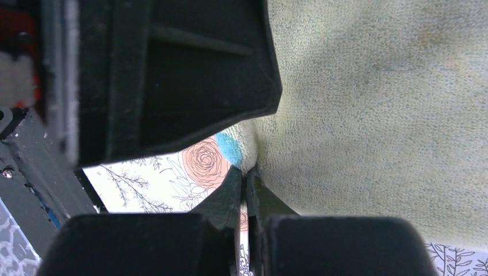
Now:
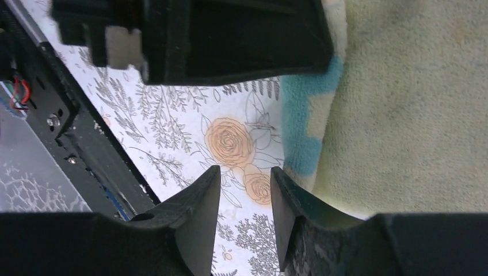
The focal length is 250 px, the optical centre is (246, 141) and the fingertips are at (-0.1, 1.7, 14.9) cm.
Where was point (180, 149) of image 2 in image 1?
[148, 165]
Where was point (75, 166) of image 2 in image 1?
[10, 181]
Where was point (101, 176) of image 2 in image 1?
[44, 193]
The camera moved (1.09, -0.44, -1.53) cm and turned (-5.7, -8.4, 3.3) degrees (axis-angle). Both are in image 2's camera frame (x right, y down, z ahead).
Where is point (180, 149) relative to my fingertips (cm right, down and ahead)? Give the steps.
Same point in image 1: (148, 165)
Lens distortion: small
Corrected for the turn = (148, 165) rotated by (5.7, 8.4, -3.3) degrees = (189, 144)
Shift in x = 189 − 180 = 9 px, too small to triangulate
Estimated depth ≈ 21.0 cm
Right of the camera = (x − centre x) × depth / focal length = (180 − 246) × 21.0 / 250 = -5.5 cm
Down from the camera = (y − centre y) × depth / focal length = (149 − 141) × 21.0 / 250 = 0.7 cm
From the fingertips = (right, down, depth) − fingertips = (-5.5, 0.7, 21.0) − (-0.1, 1.7, 14.9) = (-5.4, -1.0, 6.1) cm
Between the fingers? no
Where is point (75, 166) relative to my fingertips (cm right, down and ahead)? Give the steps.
Same point in image 1: (10, 181)
Lens distortion: small
Corrected for the turn = (10, 181) rotated by (5.7, 8.4, -3.3) degrees = (75, 164)
Shift in y = 164 − 166 = -2 px, too small to triangulate
Estimated depth ≈ 29.3 cm
Right of the camera ≈ -20.3 cm
Down from the camera ≈ 3.0 cm
From the fingertips = (right, down, depth) − fingertips = (-20.3, 3.0, 29.3) − (-0.1, 1.7, 14.9) = (-20.2, 1.3, 14.4) cm
Between the fingers? no
